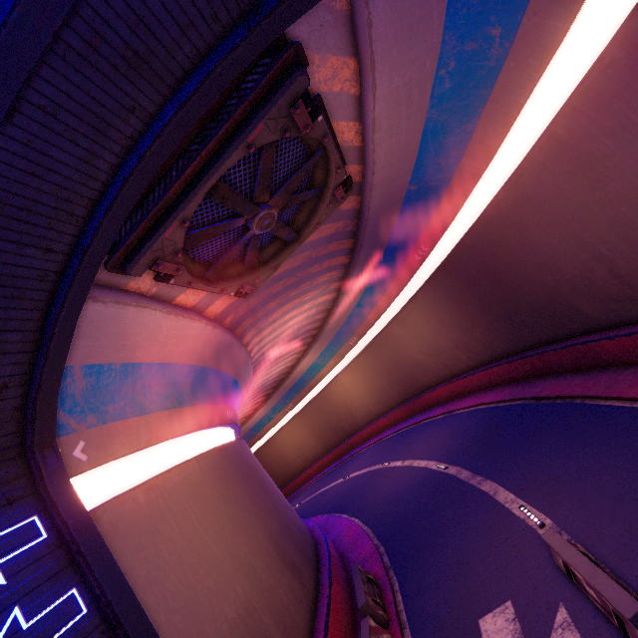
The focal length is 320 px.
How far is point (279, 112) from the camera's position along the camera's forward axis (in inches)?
245

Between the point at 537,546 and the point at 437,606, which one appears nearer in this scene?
the point at 537,546

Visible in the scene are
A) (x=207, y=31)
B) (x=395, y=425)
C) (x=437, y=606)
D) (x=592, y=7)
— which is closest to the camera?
(x=207, y=31)

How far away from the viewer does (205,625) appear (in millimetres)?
7047

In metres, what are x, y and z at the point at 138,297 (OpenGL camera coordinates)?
(-4.72, 0.56, -8.33)

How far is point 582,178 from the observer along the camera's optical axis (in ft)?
28.7

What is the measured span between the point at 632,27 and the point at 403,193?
775 cm

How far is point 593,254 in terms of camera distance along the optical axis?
10219mm

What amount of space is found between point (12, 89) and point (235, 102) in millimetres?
3480

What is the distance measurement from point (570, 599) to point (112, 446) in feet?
35.0

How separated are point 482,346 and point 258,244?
15557 millimetres

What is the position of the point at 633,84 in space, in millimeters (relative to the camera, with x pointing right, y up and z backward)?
(6332, 4726, -6422)

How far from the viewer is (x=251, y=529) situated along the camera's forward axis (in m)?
10.7

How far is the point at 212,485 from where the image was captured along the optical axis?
34.8ft

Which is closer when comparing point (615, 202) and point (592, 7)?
point (592, 7)

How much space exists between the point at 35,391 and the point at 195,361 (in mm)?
6032

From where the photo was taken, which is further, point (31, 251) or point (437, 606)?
point (437, 606)

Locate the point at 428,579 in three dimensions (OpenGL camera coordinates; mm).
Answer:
(3443, -8223, -10062)

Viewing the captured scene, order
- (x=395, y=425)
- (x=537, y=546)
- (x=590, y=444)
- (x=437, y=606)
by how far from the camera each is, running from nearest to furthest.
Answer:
1. (x=537, y=546)
2. (x=437, y=606)
3. (x=590, y=444)
4. (x=395, y=425)

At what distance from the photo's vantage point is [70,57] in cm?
416

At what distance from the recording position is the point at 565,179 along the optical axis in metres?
9.18

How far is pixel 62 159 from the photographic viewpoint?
192 inches

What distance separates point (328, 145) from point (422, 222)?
867 centimetres
